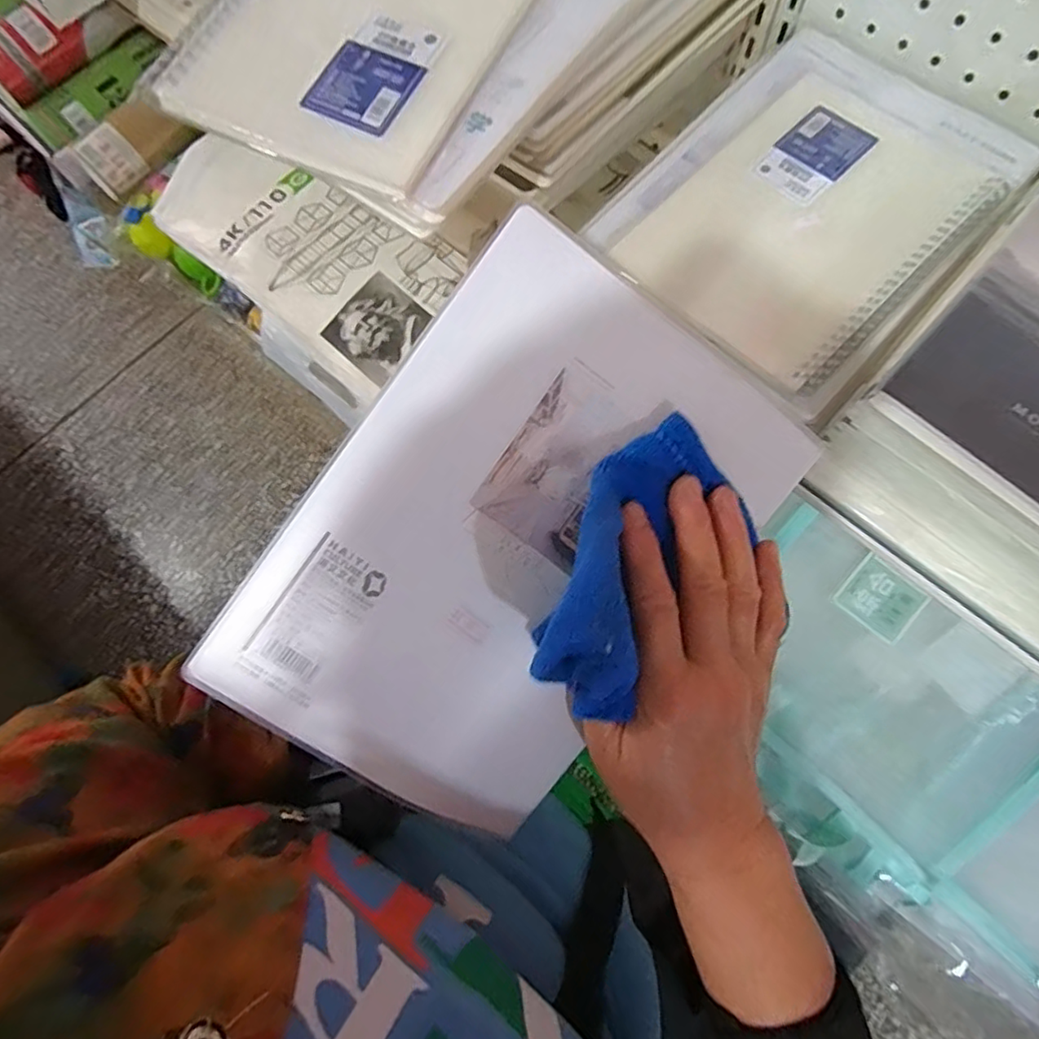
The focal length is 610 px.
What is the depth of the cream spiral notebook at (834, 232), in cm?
37.9
